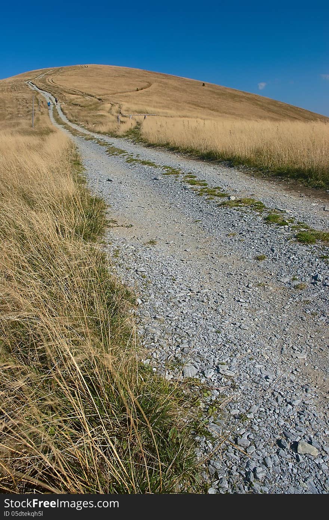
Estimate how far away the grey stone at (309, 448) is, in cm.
224.2
